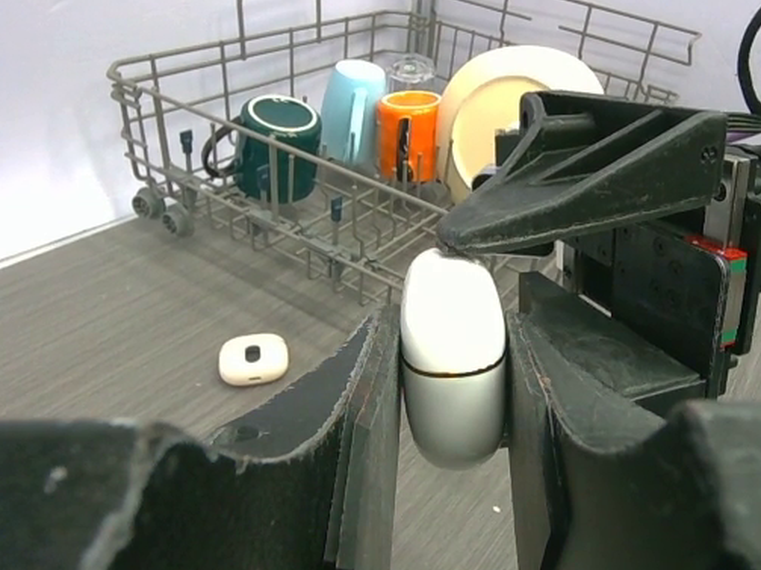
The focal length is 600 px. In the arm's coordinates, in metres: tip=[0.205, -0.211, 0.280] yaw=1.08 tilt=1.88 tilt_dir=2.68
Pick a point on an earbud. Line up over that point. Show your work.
Earbud: pixel (454, 327)
Where the gripper would land: (453, 323)
Error right in the image ≈ -0.001 m
Error up in the image ≈ -0.024 m
Image right, in the arm's axes = (cos(yaw), sin(yaw)) = (cos(1.08), sin(1.08)) = (0.471, 0.882)
Image up, in the arm's axes = (-sin(yaw), cos(yaw)) = (-0.882, 0.471)
Move = error right × image right + error up × image up = -0.001 × (0.471, 0.882) + (-0.024) × (-0.882, 0.471) = (0.021, -0.012) m
Goal = tip + move = (0.205, -0.211) + (0.021, -0.012) = (0.226, -0.223) m
Length of the move = √(0.021² + (-0.012)²) = 0.024 m
Already lined up (within 0.02 m)? 0.024 ≥ 0.02, so no
